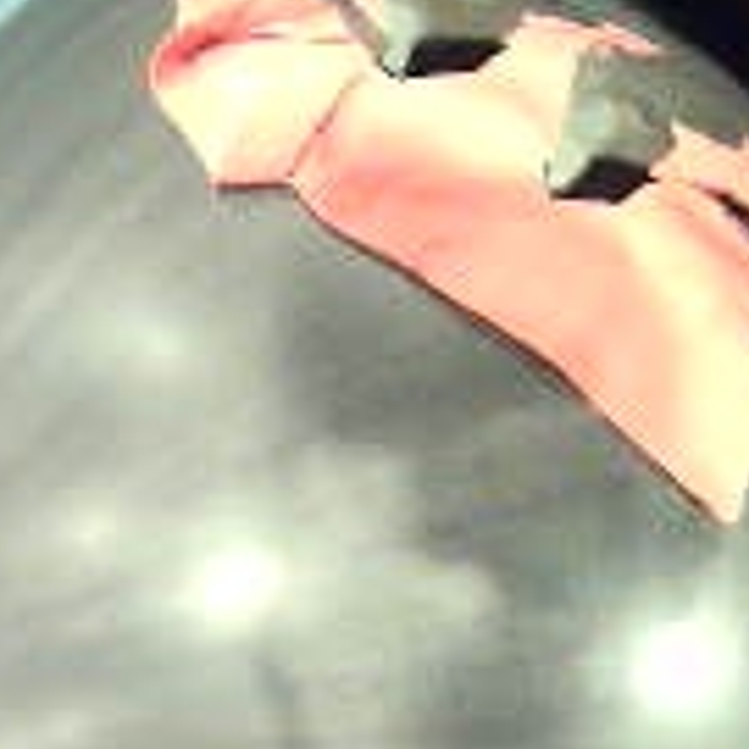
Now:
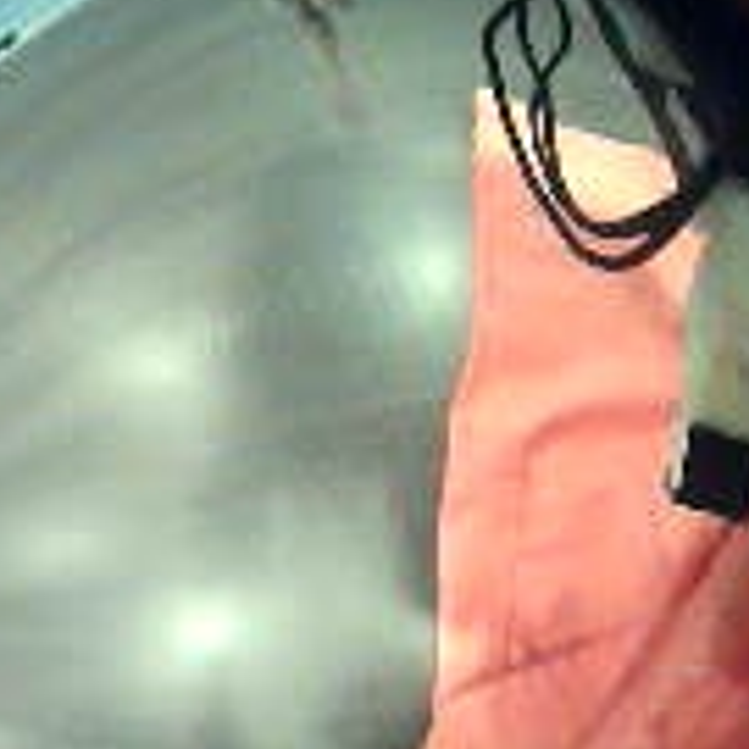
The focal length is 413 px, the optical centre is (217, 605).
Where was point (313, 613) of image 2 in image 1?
[240, 331]
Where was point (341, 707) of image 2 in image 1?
[277, 391]
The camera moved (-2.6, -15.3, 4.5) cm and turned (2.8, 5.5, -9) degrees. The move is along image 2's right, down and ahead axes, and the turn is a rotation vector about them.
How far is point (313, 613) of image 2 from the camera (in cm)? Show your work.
In image 1: (240, 331)
Lens distortion: too large to triangulate
Estimated depth ~ 18.2 cm
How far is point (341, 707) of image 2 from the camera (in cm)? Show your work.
In image 1: (277, 391)
Lens distortion: too large to triangulate
Estimated depth ~ 18.3 cm
